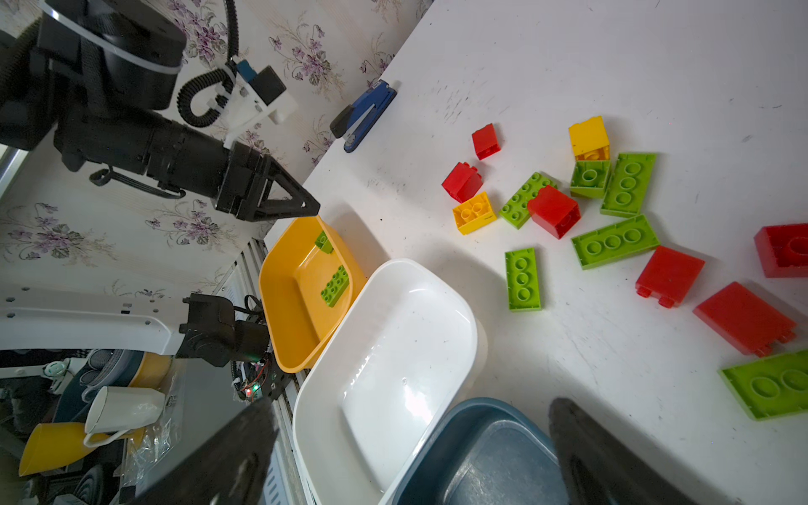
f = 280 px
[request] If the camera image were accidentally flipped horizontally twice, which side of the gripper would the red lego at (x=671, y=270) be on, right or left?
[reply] right
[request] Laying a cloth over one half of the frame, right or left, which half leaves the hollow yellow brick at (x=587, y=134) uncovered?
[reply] left
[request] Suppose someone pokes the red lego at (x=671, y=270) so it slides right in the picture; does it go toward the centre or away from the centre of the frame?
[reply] away from the centre
